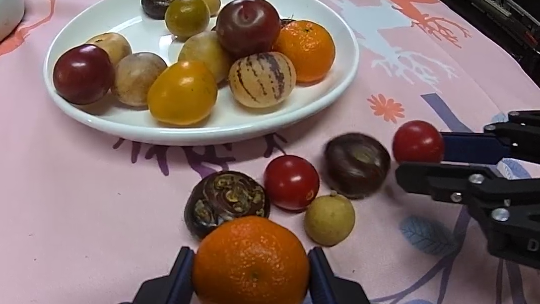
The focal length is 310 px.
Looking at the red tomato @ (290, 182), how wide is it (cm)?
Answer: 3.0 centimetres
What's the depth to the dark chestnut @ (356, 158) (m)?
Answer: 0.173 metres
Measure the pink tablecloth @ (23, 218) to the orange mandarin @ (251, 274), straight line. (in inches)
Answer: 5.9 inches
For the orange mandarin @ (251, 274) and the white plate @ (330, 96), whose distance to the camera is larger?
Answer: the white plate
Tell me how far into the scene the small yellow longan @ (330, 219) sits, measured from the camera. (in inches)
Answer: 5.8 inches
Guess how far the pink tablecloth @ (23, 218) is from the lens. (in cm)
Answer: 15.2 centimetres
